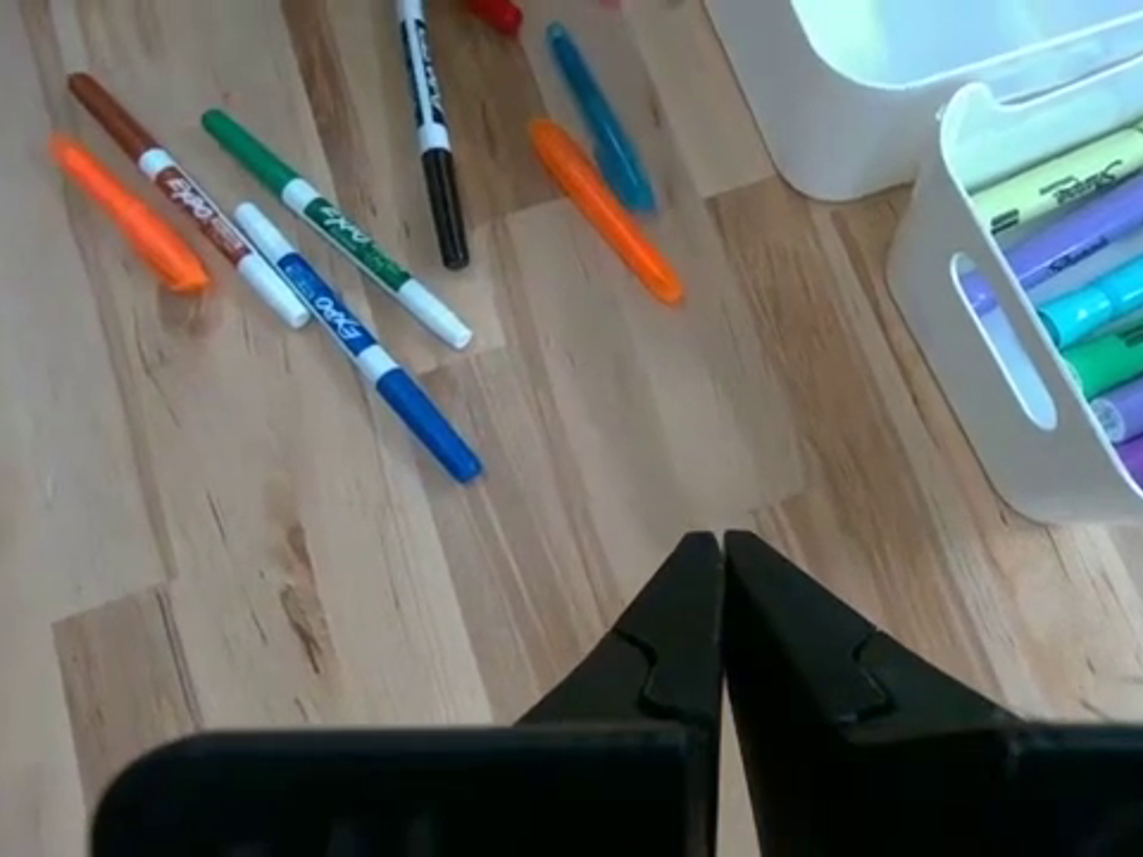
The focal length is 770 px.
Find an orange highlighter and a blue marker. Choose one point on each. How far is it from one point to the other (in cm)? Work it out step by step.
Orange highlighter: pixel (577, 177), depth ≈ 28.9 cm
Blue marker: pixel (377, 365), depth ≈ 26.9 cm
Gap in the image plane ≈ 9.9 cm
Depth gap = 28.9 - 26.9 = 2.0 cm
Total distance = sqrt(gap in the image plane^2 + depth gap^2) = sqrt(9.9^2 + 2.0^2) = 10.1 cm
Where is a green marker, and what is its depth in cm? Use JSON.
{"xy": [275, 174], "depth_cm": 28.7}
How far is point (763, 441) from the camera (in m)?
0.28
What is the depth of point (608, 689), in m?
0.06
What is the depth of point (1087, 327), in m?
0.27
